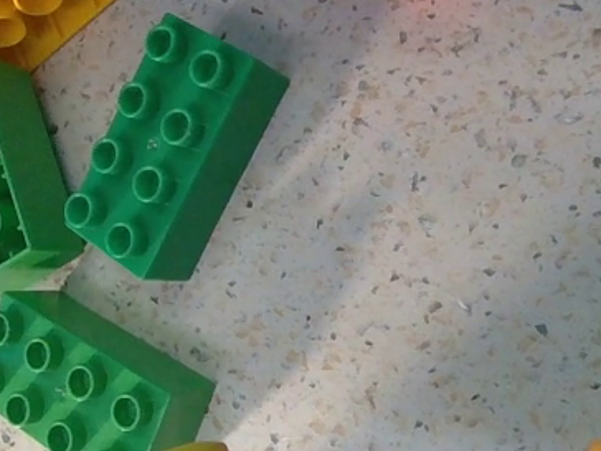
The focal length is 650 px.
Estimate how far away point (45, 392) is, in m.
0.172
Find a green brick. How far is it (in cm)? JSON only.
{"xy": [198, 104], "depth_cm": 16.2}
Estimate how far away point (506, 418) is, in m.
0.151
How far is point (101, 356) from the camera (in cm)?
16.7
